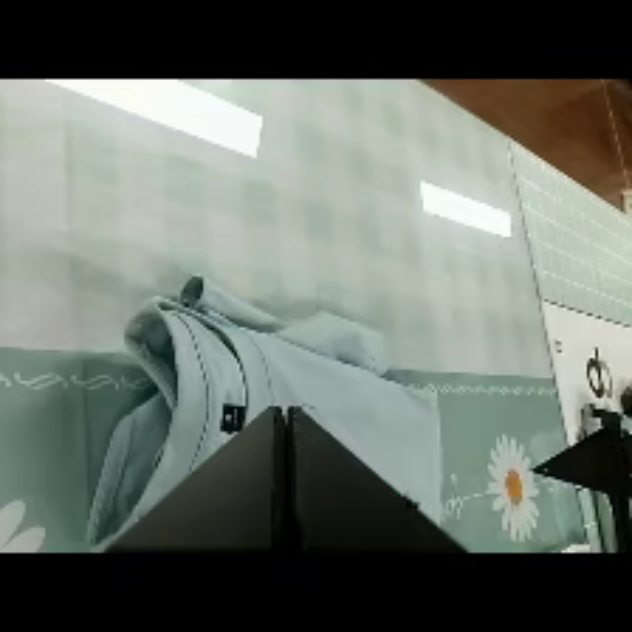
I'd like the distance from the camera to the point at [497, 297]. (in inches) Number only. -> 34.4
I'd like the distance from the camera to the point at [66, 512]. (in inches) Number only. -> 15.1
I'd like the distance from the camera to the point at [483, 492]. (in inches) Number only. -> 28.9
